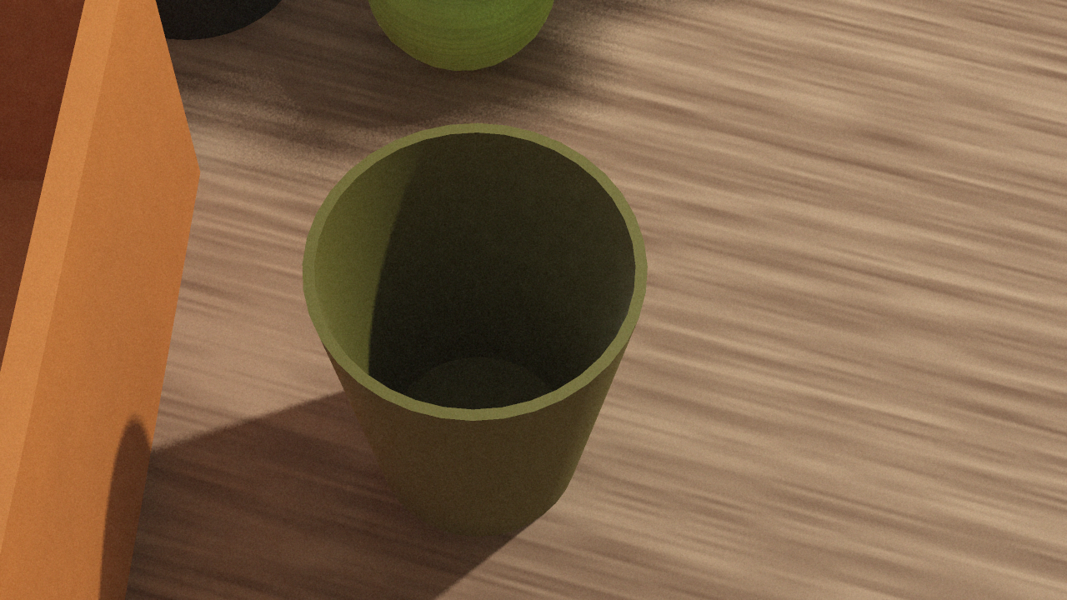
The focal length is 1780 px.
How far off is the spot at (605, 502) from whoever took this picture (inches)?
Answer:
20.8 inches
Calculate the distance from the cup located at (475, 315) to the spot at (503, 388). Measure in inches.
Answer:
1.1 inches
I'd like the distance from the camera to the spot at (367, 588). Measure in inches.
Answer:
20.3 inches
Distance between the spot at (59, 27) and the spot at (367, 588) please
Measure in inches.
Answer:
7.2 inches
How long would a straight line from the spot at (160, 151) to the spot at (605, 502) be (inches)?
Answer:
6.6 inches
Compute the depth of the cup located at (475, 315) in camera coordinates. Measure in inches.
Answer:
20.9 inches
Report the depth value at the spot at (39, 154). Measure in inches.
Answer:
22.2 inches
